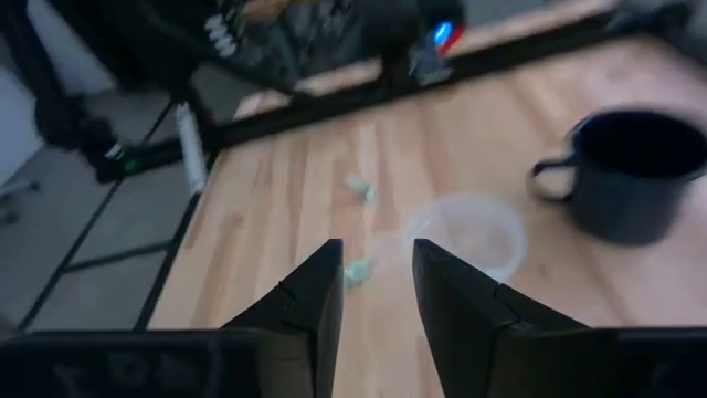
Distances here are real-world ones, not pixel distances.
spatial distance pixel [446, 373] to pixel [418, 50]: 59.3 centimeters
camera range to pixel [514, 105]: 52.1 centimeters
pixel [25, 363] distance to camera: 3.4 centimeters
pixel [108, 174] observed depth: 74.6 centimeters
